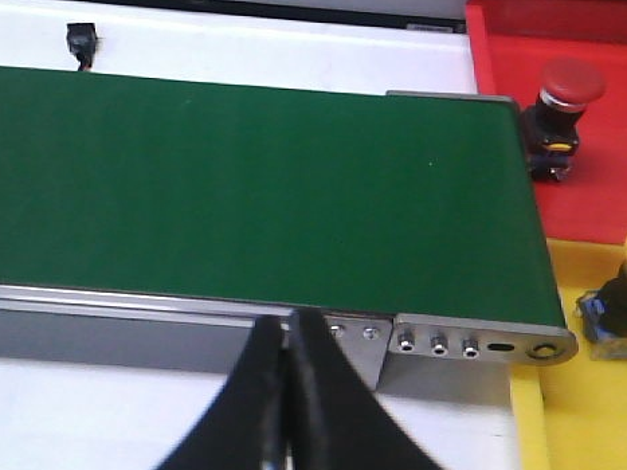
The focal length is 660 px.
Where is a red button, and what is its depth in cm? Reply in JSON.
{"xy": [571, 79], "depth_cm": 39.3}
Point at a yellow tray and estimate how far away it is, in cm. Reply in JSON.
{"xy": [618, 435], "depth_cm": 32.7}
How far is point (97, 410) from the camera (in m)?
0.332
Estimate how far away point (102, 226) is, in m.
0.320
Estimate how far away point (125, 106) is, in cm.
37.6
